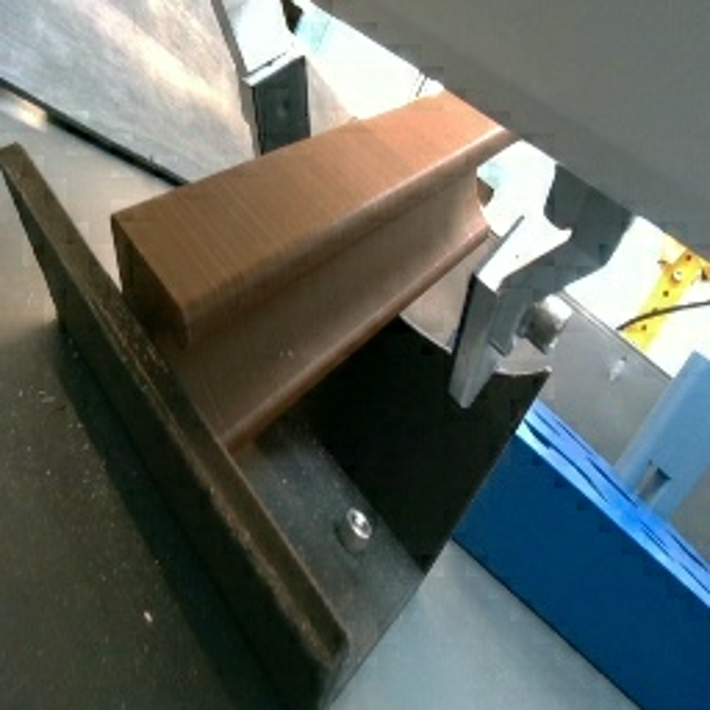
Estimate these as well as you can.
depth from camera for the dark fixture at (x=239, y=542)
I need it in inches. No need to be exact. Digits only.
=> 3
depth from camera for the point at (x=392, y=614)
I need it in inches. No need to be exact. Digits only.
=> 5
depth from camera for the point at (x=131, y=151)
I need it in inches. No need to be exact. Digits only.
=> 12
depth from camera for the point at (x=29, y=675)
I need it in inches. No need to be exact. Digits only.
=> 3
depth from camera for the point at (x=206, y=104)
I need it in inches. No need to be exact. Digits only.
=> 15
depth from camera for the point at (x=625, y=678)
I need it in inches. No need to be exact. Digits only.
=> 8
